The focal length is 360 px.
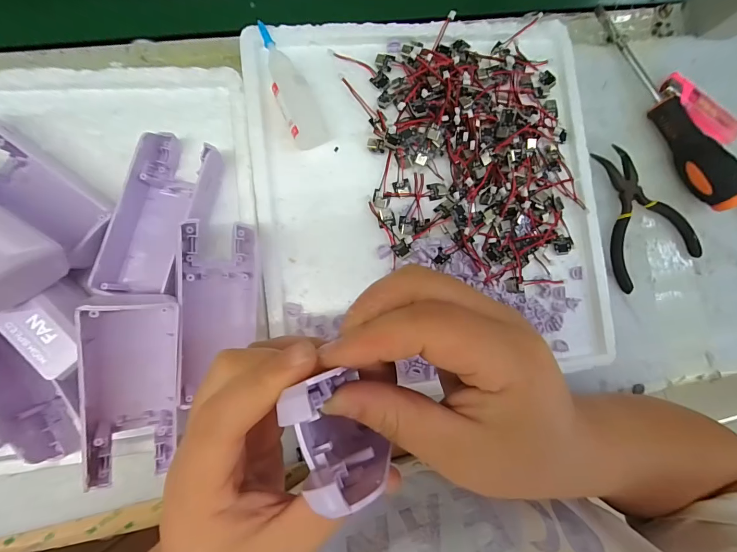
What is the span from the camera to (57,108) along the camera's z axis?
0.254 metres

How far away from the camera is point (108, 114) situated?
254 mm

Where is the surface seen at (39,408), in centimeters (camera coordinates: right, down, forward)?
(-20.2, 8.1, 23.3)

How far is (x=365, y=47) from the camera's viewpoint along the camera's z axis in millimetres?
272

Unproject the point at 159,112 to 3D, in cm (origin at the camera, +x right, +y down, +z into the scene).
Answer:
(-14.6, -11.5, 26.1)

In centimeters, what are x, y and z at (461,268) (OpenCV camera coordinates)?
(6.7, -0.6, 25.8)

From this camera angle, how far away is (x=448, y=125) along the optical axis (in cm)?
26.0

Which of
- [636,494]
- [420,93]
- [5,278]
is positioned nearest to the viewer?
[5,278]

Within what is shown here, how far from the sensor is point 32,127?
25.2 centimetres

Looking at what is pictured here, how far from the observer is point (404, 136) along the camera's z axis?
263mm

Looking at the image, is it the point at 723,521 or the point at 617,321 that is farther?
the point at 617,321

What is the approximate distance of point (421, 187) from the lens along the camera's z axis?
10.52 inches

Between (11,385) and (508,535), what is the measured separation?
0.289m

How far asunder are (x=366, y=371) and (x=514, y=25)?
0.289m

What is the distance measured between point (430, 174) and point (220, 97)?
161 mm

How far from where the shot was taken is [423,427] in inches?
5.39

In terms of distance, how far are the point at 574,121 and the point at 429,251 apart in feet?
0.514

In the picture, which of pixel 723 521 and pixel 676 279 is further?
pixel 676 279

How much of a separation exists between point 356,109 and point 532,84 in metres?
0.142

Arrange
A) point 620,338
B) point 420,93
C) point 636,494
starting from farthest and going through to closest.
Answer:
point 620,338
point 420,93
point 636,494

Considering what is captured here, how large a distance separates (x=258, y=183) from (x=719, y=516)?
0.346m

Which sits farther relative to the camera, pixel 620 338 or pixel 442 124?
pixel 620 338

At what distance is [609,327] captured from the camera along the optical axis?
0.891ft
